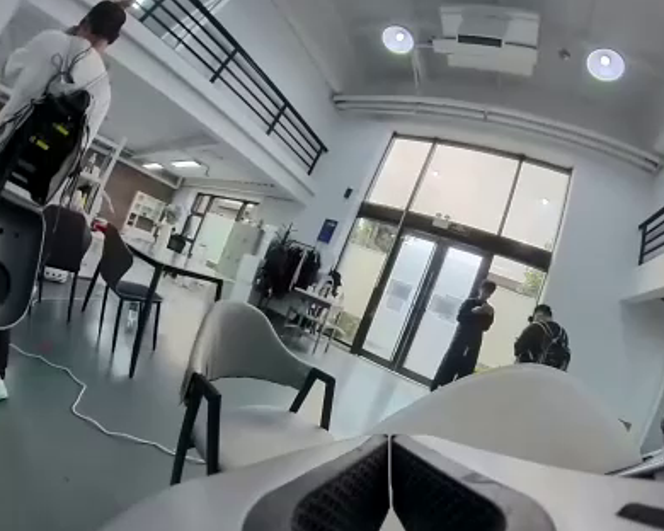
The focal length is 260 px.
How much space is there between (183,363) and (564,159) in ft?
19.605

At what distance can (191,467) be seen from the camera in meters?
0.901

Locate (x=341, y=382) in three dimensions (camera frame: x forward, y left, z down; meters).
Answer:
(2.678, -0.073, 1.290)

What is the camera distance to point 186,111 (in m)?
3.086

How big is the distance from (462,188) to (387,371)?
136.17 inches

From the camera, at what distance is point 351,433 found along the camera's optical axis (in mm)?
1603

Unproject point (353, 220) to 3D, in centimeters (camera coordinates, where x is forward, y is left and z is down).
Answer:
(480.1, -37.8, -83.9)

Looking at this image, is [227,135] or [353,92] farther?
[353,92]

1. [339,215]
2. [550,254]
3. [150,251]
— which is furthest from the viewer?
[339,215]

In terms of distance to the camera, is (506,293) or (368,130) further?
(368,130)

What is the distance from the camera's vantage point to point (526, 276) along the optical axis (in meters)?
3.329

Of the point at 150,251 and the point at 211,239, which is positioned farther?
the point at 211,239

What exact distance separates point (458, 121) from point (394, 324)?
395.2 cm

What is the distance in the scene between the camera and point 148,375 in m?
1.506

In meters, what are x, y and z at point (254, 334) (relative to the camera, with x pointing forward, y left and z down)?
(0.938, 0.293, 0.248)

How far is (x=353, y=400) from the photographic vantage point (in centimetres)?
224.8

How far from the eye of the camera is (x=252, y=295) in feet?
14.877

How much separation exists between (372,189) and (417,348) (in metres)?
3.100

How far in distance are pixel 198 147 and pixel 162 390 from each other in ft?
13.879

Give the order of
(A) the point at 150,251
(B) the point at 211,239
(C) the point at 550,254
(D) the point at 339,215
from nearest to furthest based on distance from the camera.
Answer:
(A) the point at 150,251
(C) the point at 550,254
(D) the point at 339,215
(B) the point at 211,239

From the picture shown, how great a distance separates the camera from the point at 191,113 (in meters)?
3.118

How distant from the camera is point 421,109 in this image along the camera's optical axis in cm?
438.4

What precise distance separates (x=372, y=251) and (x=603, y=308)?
3919 millimetres
